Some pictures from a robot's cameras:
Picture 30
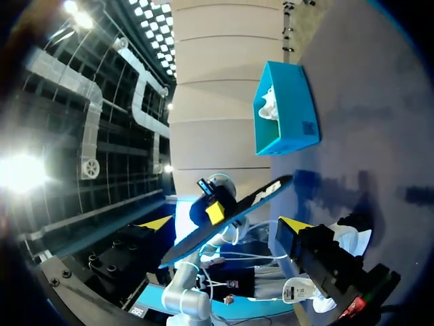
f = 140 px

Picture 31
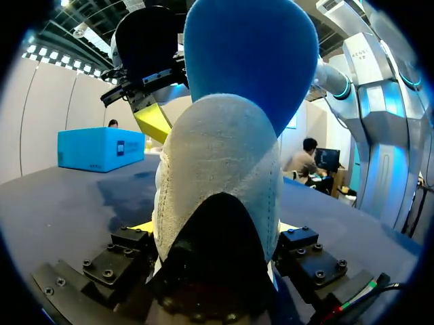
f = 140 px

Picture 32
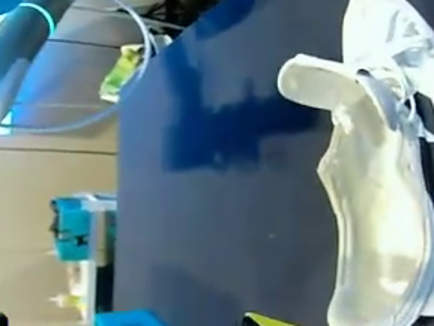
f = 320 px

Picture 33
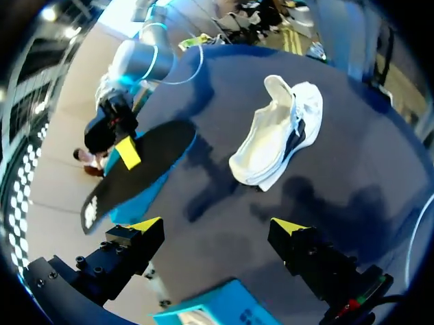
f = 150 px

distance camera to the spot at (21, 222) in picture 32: 2.0 metres.
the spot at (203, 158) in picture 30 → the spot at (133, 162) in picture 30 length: 4.0 metres.
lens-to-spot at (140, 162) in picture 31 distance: 0.6 metres.
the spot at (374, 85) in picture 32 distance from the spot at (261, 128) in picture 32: 0.3 metres.
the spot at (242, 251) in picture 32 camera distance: 0.5 metres.
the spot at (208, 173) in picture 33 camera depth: 0.4 metres.
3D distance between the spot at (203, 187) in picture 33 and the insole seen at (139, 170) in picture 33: 0.3 metres.
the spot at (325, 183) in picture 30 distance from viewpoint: 0.4 metres.
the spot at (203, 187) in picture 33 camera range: 0.4 metres.
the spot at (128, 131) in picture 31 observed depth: 0.5 metres.
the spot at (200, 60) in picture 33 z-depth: 0.6 metres.
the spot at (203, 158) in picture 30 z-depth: 2.0 metres.
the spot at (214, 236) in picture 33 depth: 0.4 metres.
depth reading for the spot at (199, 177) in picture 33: 0.4 metres.
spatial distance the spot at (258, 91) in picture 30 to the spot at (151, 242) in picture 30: 0.7 metres.
